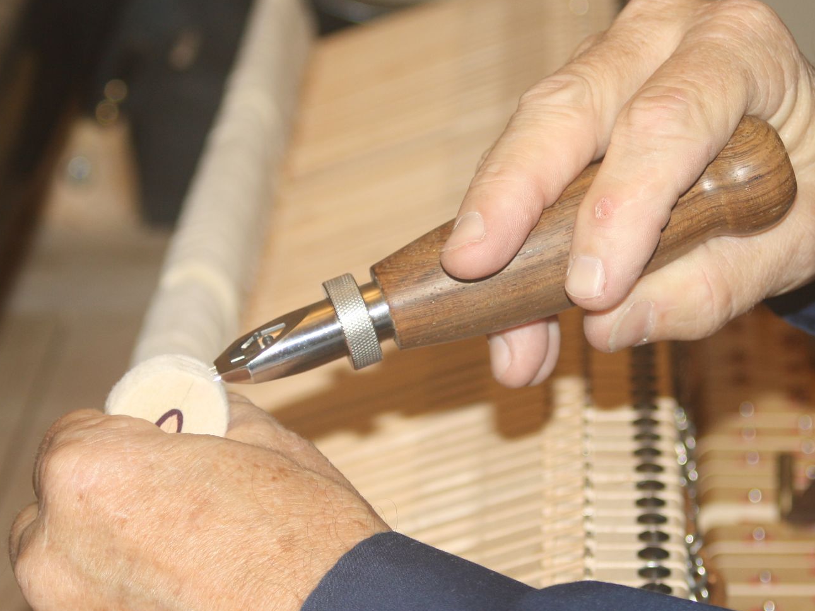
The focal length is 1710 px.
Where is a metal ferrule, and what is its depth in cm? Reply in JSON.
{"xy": [313, 335], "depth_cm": 47.8}
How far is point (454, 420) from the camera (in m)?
0.629
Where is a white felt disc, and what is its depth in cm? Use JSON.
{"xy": [173, 395], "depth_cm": 50.6}
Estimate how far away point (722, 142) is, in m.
0.473
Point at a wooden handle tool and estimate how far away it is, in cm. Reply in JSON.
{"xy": [515, 286], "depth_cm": 47.5}
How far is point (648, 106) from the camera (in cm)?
46.9
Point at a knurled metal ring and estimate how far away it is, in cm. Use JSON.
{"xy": [354, 320], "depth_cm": 47.4}
